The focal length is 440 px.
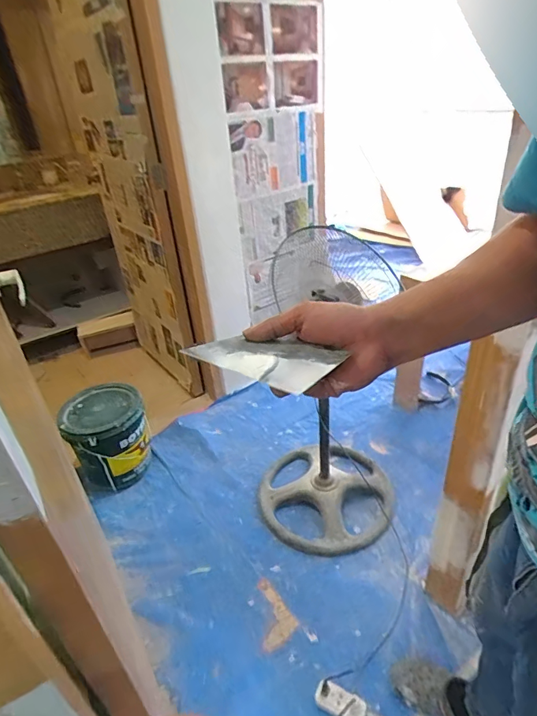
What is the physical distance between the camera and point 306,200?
211.0cm

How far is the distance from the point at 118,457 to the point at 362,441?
94.4cm

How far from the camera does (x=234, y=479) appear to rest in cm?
171.9

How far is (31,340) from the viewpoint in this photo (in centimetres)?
248.2

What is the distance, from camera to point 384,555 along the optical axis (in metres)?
1.398

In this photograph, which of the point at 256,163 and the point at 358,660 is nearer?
the point at 358,660

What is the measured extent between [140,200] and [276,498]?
1.258 meters

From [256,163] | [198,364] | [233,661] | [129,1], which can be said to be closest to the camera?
[233,661]

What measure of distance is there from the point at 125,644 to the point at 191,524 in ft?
1.399

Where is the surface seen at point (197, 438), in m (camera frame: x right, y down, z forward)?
(-0.305, 0.348, 1.892)

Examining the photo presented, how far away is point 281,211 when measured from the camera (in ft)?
6.709

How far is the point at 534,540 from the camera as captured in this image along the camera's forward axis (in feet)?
1.176

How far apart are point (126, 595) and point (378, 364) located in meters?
1.261

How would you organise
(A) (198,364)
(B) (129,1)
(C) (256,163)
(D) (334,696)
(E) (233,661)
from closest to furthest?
1. (D) (334,696)
2. (E) (233,661)
3. (B) (129,1)
4. (C) (256,163)
5. (A) (198,364)

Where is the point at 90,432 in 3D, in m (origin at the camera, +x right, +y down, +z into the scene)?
(-0.607, 0.255, 1.492)

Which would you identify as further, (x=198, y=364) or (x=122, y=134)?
(x=198, y=364)

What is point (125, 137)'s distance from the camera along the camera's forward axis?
159.8 cm

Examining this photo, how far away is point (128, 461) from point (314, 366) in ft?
4.656

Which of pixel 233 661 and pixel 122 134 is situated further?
pixel 122 134

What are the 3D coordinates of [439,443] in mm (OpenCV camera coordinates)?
(711, 354, 1819)

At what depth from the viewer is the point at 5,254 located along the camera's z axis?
7.148 ft

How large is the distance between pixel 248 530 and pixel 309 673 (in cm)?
47.5

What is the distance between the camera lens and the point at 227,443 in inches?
74.07
